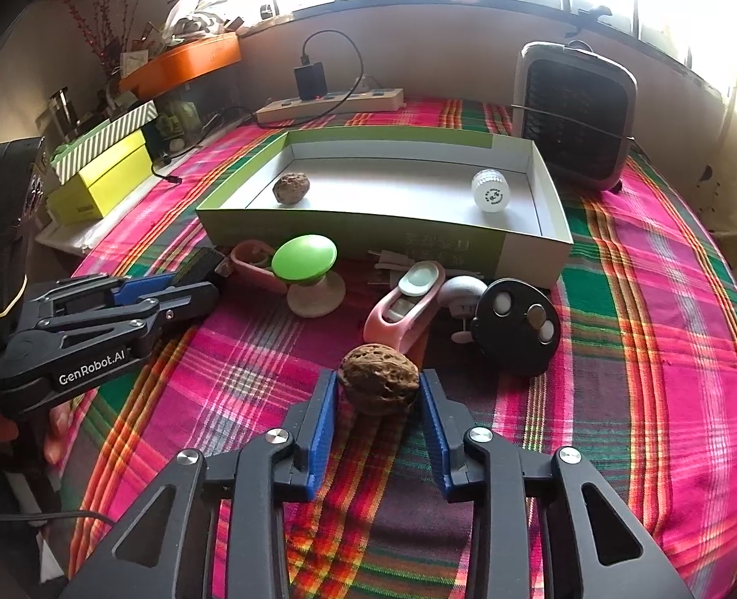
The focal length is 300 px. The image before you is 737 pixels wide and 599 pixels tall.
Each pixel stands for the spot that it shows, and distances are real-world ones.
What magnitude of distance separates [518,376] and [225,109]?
0.71 m

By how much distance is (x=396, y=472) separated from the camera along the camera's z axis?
0.10m

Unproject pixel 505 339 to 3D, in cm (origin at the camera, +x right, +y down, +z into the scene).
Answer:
(5.9, 1.7, 12.0)

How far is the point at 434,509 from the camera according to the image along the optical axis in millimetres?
93

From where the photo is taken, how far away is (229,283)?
185 mm

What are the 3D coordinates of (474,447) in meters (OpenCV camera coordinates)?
(0.028, 0.039, 0.070)

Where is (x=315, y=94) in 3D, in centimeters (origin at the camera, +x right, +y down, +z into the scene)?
(-9.1, -35.0, 42.5)

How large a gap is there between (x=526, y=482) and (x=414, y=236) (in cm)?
12.4

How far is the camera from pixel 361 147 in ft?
0.88

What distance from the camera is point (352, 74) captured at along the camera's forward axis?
18.31 inches

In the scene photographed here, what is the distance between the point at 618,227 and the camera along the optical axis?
0.598ft

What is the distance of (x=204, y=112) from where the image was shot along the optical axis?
18.42 inches

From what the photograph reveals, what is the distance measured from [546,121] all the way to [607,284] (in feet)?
0.51

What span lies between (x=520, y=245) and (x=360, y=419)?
0.11 metres

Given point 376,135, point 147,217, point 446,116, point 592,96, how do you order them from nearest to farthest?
point 592,96
point 376,135
point 147,217
point 446,116

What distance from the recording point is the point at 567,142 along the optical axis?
0.647 ft

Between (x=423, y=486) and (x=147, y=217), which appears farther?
(x=147, y=217)

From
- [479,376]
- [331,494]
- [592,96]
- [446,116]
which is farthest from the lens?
[446,116]

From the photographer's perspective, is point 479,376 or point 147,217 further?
point 147,217

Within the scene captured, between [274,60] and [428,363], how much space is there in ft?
2.17

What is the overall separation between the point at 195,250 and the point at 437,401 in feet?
0.72

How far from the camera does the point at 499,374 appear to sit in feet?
0.41

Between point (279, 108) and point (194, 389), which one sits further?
point (279, 108)
